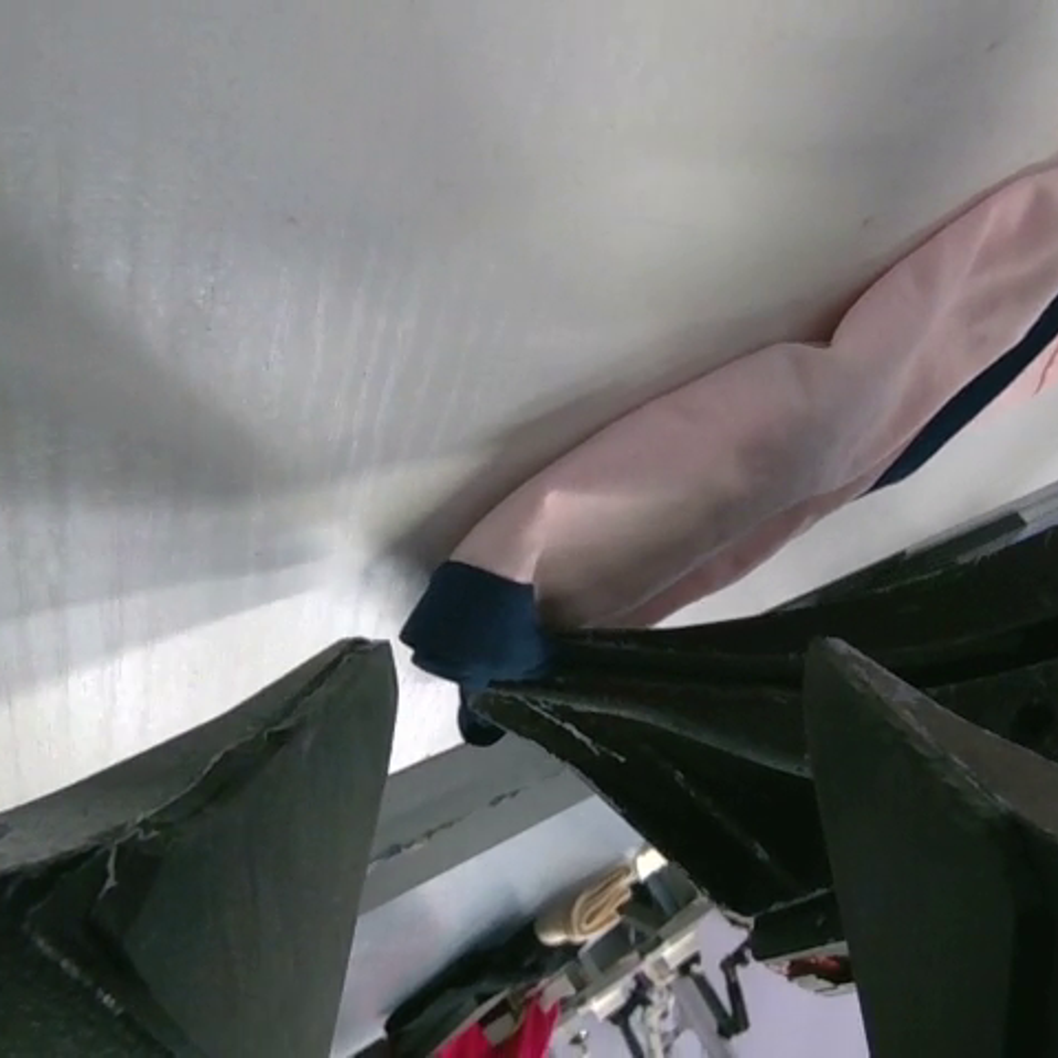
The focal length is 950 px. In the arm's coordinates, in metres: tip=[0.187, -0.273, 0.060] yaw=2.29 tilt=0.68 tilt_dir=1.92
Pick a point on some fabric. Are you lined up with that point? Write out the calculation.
Fabric: pixel (1043, 276)
Where the gripper would land if lowered vertically: (454, 480)
Gap right in the picture ≈ 0.138 m
Gap up in the picture ≈ -0.020 m (measured parallel to the ground, though from here the point appears above the landing spot)
Picture right, in the arm's axes = (cos(yaw), sin(yaw)) = (cos(2.29), sin(2.29)) = (-0.659, 0.752)
Picture up, in the arm's axes = (-sin(yaw), cos(yaw)) = (-0.752, -0.659)
Move = gap right * picture right + gap up * picture up = 0.138 * (-0.659, 0.752) + (-0.020) * (-0.752, -0.659) = (-0.076, 0.117) m
New position = tip + move = (0.187, -0.273) + (-0.076, 0.117) = (0.111, -0.156) m
Distance to move = sqrt((-0.076)^2 + 0.117^2) = 0.140 m
Lined up (within 0.02 m)? 0.140 >= 0.02, so no
